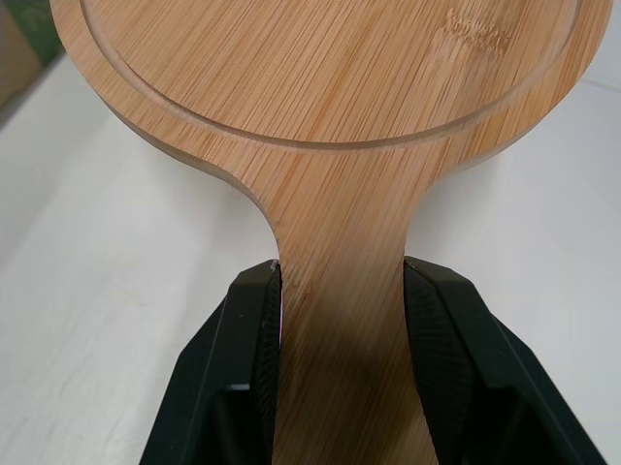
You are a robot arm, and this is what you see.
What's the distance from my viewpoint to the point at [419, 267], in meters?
0.088 meters
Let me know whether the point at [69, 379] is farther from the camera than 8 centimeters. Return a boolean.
true
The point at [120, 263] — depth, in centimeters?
17.0 centimeters
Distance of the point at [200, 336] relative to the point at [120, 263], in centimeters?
12.0 centimeters
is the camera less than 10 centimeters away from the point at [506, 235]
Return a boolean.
false
